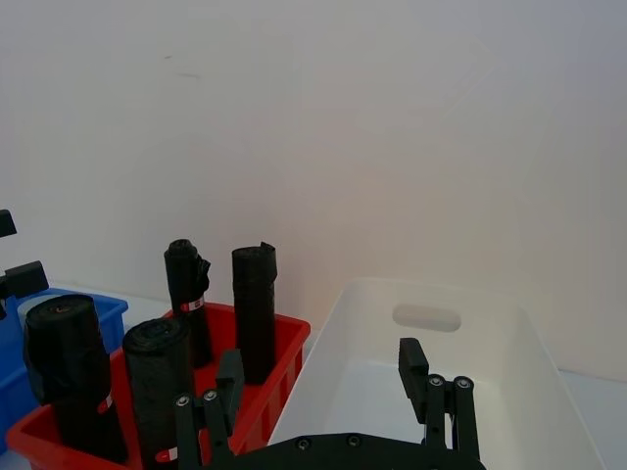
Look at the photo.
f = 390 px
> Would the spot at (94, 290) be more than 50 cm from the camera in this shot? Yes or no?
yes
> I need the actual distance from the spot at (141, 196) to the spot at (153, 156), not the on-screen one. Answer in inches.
2.7 in
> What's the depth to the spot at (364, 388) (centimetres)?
45.1 cm
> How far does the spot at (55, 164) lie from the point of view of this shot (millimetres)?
621 mm
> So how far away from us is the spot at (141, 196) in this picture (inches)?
23.3 in
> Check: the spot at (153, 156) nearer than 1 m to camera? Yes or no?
yes
